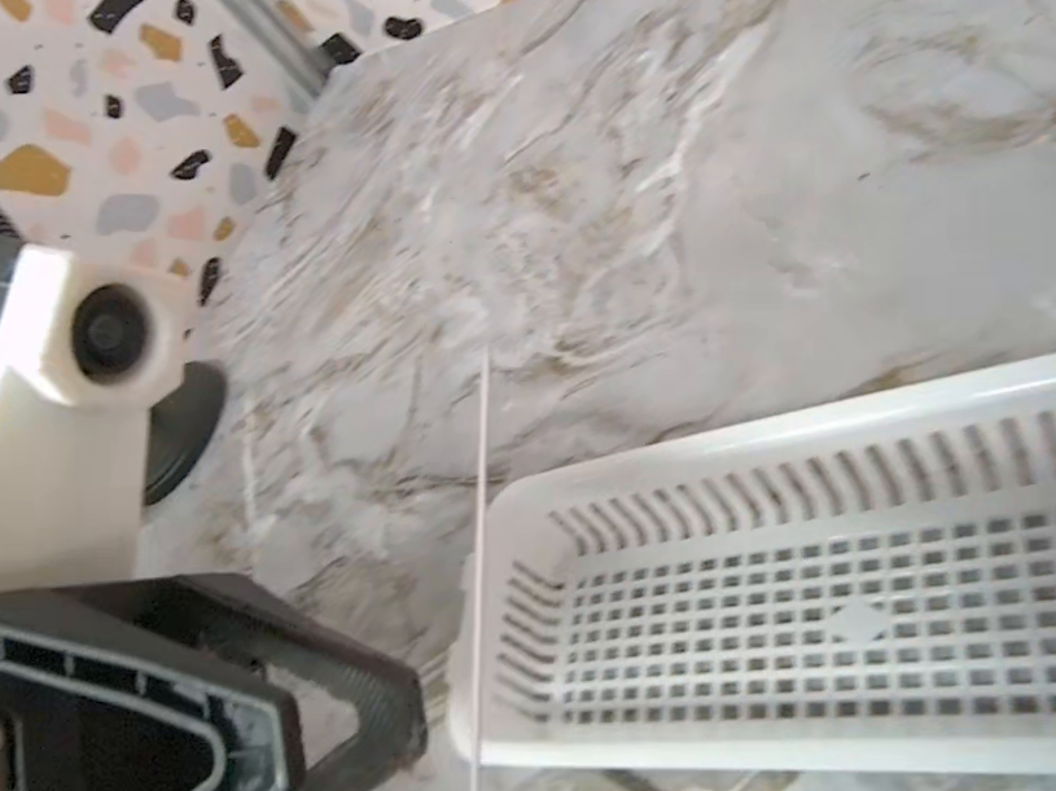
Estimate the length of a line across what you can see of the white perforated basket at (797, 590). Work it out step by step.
Real span ≈ 10.6 cm
Edge pixels: (1024, 772), (1027, 362)
Apparent span = √((1027 - 1024)² + (772 - 362)²) = 410 px
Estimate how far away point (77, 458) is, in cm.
20.5
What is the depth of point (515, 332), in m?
0.475
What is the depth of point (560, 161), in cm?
52.5
